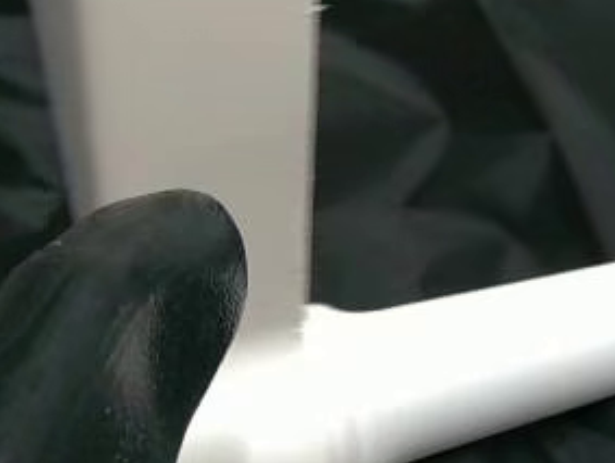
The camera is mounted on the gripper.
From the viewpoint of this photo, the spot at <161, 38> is 0.142 metres away.
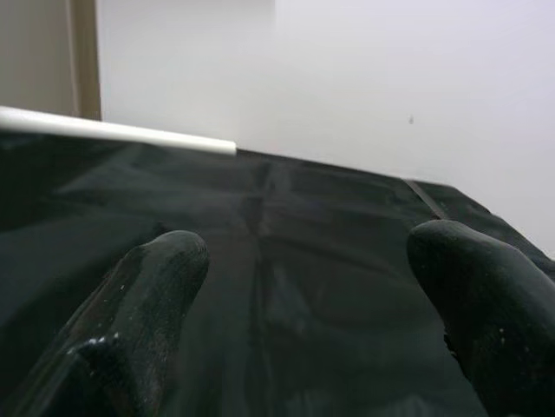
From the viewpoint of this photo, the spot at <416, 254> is 0.095 metres away.
